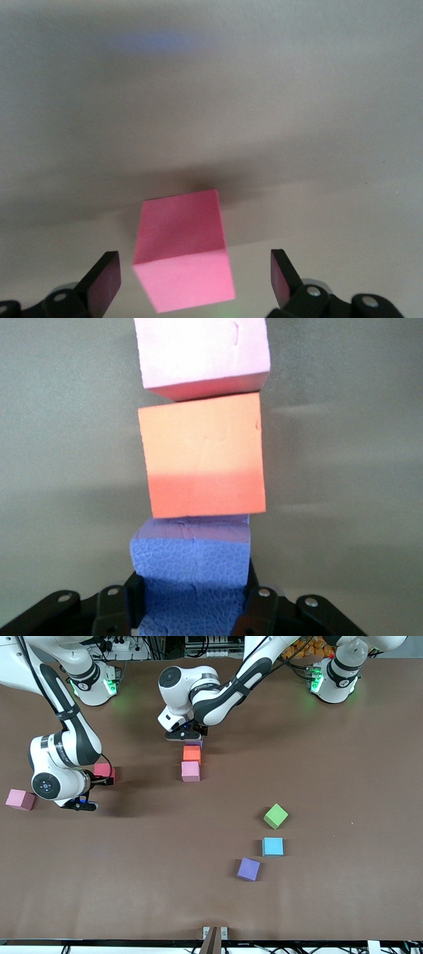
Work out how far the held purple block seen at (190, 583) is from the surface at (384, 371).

17.6 cm

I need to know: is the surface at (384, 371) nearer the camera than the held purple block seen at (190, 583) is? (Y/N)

N

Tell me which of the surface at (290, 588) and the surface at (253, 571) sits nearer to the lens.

the surface at (253, 571)

